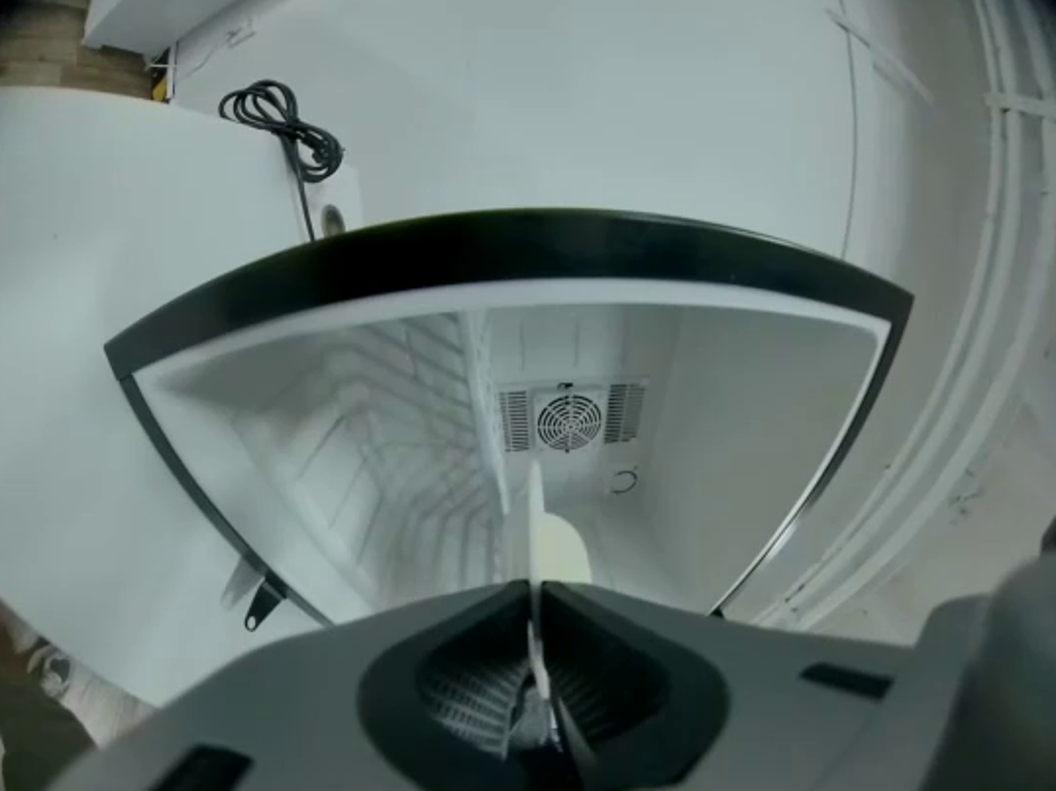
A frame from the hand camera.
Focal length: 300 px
[INFO] the round fan near column 574, row 417 camera distance: 13.9 in
[INFO] the round fan near column 574, row 417 width, estimated: 3.2 in
